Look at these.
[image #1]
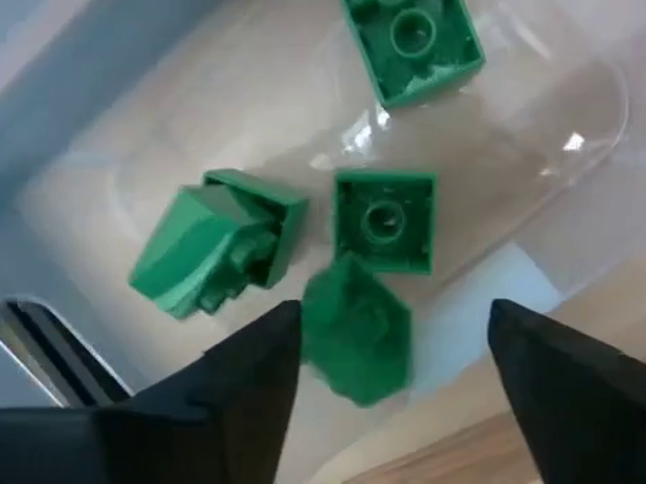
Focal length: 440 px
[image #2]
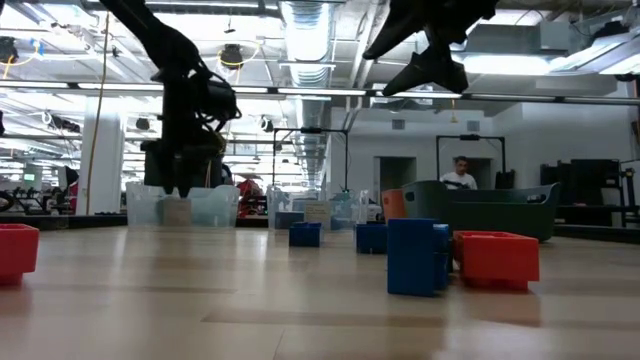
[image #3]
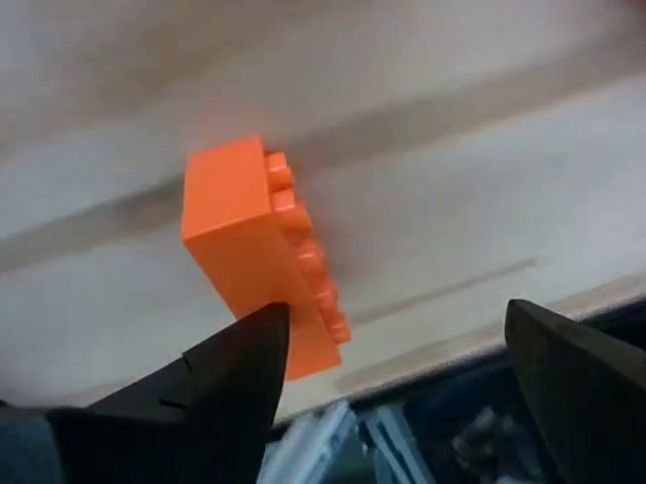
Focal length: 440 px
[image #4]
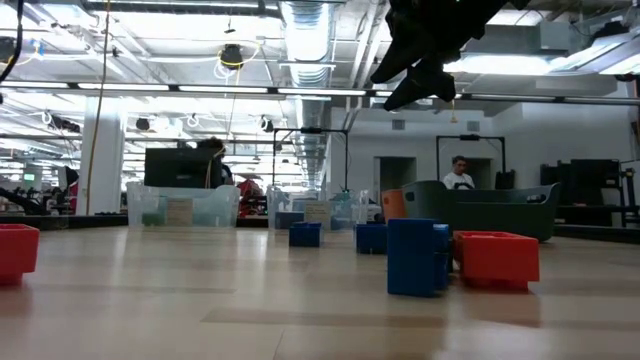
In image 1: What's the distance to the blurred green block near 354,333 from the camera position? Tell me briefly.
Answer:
About 12.5 centimeters from the camera.
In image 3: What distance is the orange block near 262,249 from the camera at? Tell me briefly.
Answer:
Roughly 9.3 centimeters from the viewpoint.
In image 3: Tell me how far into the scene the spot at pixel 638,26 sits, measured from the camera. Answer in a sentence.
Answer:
It's roughly 10.5 centimeters from the lens.
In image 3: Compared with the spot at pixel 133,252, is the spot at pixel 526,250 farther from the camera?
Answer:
yes
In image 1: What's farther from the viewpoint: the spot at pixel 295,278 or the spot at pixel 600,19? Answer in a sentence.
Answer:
The spot at pixel 295,278 is the more distant one.
